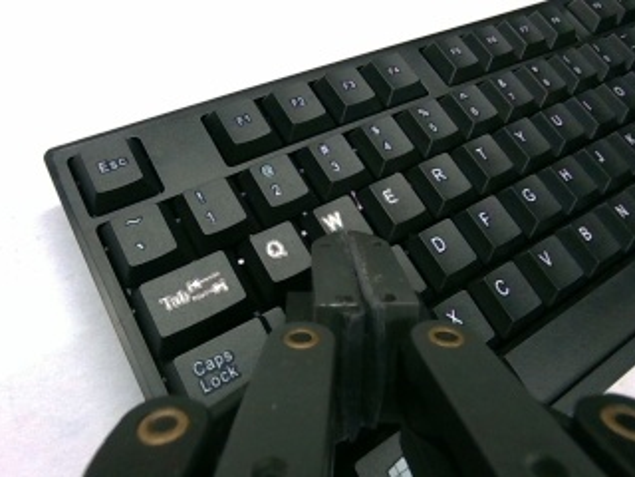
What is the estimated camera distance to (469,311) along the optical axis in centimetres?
11.4

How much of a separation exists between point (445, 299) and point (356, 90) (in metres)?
0.07

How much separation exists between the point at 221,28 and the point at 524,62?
0.12 meters

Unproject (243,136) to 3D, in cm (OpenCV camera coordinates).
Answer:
(-2.1, -2.9, 12.2)

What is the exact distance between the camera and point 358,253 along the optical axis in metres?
0.09

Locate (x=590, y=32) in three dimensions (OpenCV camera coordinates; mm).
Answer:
(117, -88, 185)

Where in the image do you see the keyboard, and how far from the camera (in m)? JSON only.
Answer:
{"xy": [487, 199], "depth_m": 0.130}

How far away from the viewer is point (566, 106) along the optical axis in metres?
0.16

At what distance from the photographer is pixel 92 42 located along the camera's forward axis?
0.16m

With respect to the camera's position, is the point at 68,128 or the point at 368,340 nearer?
the point at 368,340

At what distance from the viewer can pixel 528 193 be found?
0.442 ft

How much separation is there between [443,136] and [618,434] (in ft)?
0.33

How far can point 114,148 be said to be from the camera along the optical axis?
0.11m

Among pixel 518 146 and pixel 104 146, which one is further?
pixel 518 146

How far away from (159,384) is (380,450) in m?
0.05

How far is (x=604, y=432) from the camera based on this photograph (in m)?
0.05

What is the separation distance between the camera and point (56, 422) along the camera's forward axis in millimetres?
102

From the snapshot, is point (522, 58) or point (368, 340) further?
point (522, 58)
